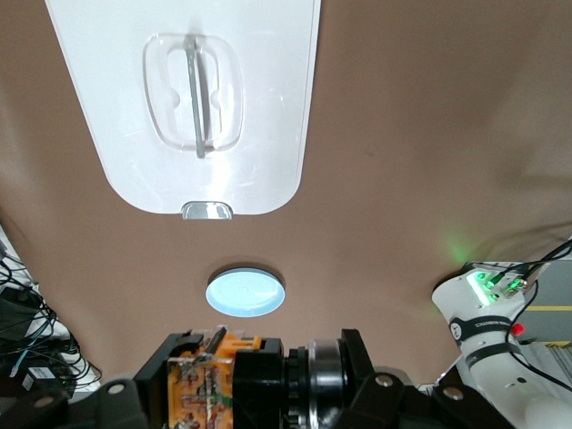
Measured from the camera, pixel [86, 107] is 0.362 m away.
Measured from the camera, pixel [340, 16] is 0.454 m away.
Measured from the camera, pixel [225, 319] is 0.929 m away.
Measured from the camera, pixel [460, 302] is 0.796 m away.
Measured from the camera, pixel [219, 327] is 0.146 m away.
